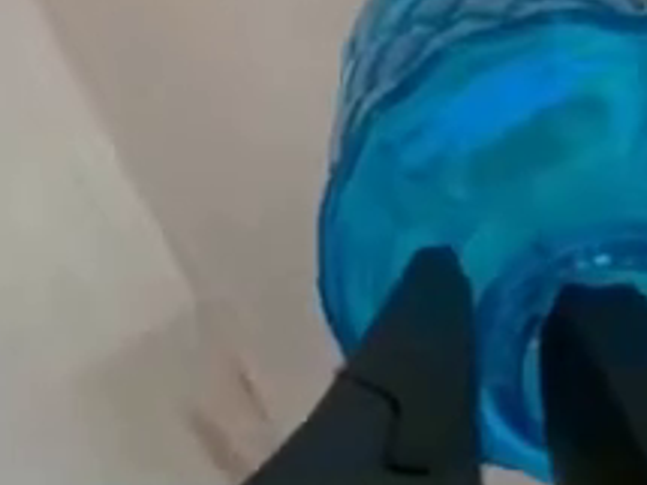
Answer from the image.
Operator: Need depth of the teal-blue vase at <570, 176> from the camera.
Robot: About 4.3 in
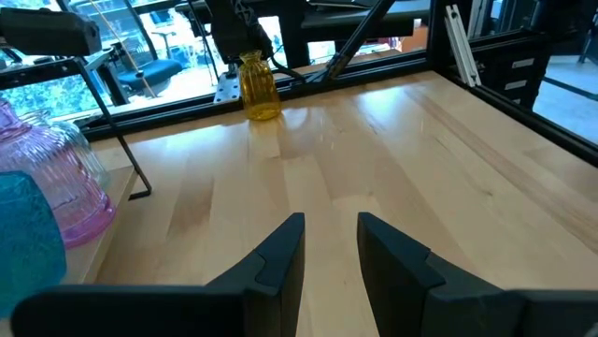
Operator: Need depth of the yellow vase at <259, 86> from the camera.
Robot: About 19.4 in
